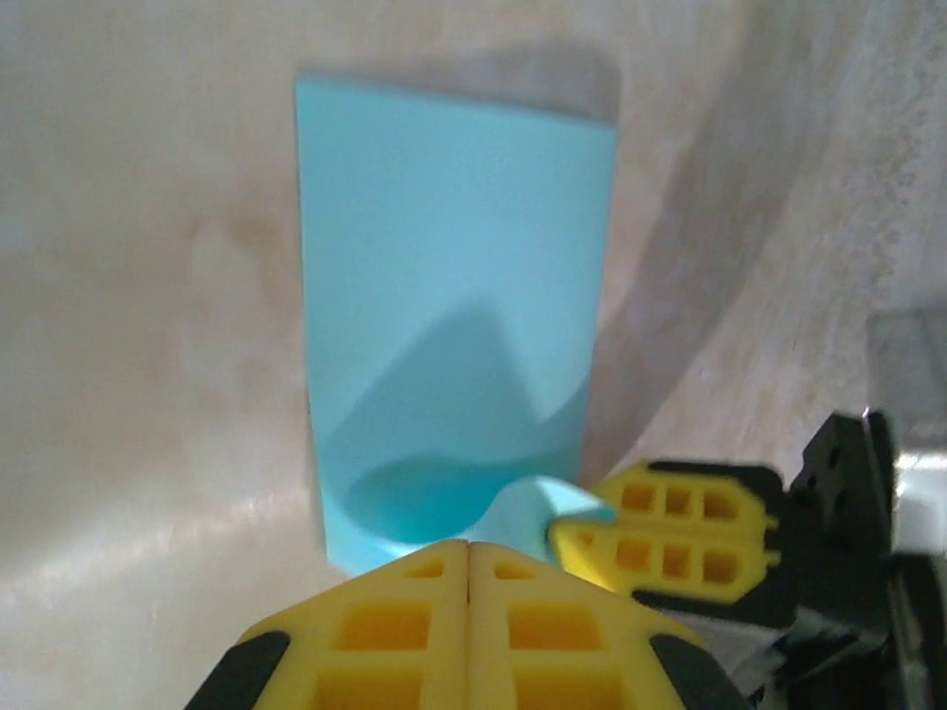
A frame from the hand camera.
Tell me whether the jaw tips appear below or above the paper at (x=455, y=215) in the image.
Below.

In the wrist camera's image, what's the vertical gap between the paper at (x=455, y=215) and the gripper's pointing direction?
Up by 42 mm.

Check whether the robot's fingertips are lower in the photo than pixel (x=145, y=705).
No.

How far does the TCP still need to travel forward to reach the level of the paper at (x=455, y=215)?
70 mm.

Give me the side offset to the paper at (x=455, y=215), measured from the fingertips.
Left by 3 mm.

